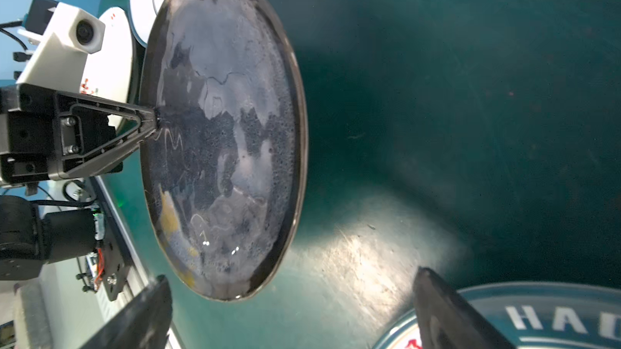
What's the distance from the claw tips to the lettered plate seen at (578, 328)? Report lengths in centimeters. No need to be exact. 11 cm
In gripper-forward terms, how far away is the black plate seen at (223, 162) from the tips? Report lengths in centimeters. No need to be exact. 7 cm
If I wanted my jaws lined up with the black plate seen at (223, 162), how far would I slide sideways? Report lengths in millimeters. left: 36 mm
